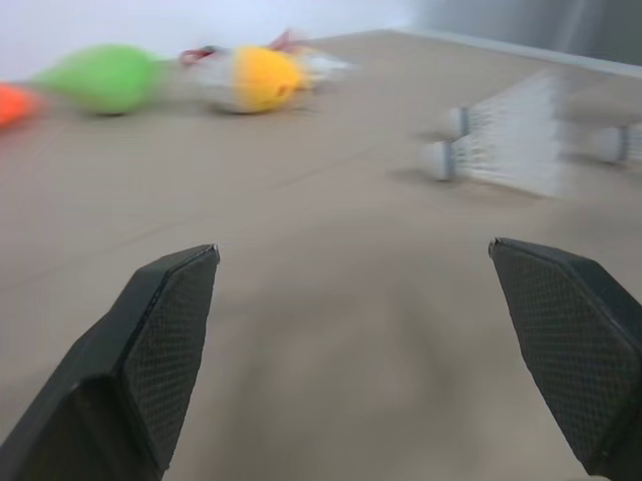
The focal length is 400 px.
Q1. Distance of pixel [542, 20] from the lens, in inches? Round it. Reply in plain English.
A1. The depth of pixel [542, 20] is 37 inches.

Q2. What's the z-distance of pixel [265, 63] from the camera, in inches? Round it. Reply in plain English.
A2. The camera is separated from pixel [265, 63] by 14 inches.

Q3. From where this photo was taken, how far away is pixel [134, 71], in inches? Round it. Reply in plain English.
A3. Pixel [134, 71] is at a depth of 14 inches.

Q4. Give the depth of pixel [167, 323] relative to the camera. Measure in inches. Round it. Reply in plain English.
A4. Pixel [167, 323] appears at a camera distance of 3 inches.

